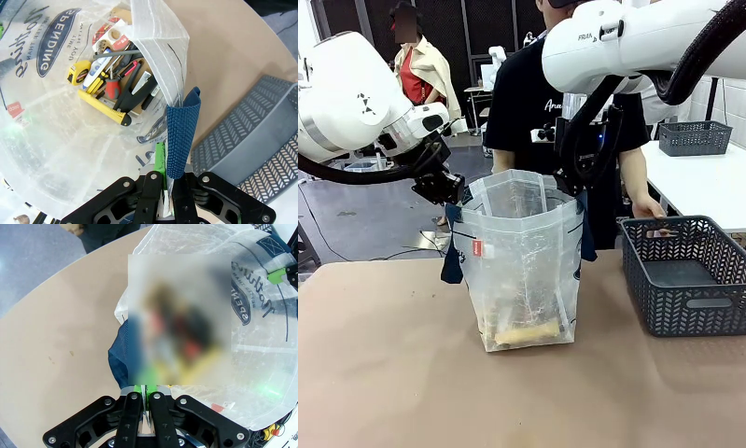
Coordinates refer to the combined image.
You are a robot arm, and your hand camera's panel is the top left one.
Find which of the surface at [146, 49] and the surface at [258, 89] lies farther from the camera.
surface at [258, 89]

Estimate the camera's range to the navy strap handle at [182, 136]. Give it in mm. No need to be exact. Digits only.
86

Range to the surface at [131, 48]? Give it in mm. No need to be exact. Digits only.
304

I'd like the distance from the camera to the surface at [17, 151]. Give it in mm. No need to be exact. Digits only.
167

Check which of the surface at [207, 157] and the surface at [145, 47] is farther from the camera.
surface at [207, 157]

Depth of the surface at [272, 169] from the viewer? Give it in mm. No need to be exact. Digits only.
359

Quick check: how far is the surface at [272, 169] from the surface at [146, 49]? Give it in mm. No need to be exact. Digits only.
476

